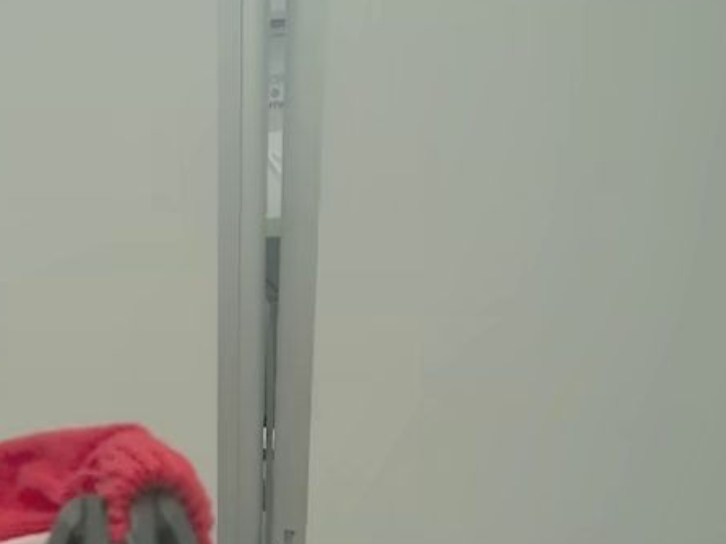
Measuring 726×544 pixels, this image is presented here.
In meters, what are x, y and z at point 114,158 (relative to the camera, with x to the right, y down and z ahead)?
(-0.201, -0.098, 0.660)

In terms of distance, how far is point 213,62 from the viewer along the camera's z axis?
0.647 m

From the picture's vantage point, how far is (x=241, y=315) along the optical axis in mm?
646

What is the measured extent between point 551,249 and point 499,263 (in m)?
0.033

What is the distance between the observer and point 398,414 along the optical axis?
2.068 ft

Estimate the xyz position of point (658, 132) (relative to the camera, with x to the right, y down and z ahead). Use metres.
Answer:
(0.175, -0.081, 0.599)

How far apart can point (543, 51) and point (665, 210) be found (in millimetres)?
130

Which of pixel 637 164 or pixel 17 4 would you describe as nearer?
pixel 637 164

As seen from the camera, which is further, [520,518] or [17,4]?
[17,4]

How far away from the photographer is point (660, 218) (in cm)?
59.7

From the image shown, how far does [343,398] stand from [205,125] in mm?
238

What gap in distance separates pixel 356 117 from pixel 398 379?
195 millimetres

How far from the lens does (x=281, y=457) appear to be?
65.1cm

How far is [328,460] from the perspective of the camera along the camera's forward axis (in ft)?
2.106

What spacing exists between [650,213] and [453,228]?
11.8 cm

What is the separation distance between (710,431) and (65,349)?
482mm

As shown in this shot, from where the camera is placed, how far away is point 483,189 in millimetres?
623

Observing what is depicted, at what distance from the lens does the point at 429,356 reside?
0.627 meters

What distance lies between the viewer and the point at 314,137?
0.648 m

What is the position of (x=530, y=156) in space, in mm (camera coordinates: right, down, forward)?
(104, -73, 616)
